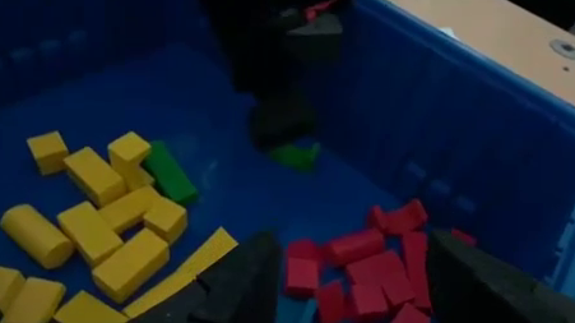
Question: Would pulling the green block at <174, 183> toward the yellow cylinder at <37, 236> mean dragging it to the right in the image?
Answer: no

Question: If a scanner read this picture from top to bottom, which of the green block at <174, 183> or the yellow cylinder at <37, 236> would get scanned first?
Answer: the green block

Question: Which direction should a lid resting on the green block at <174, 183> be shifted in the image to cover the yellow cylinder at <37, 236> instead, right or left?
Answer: left

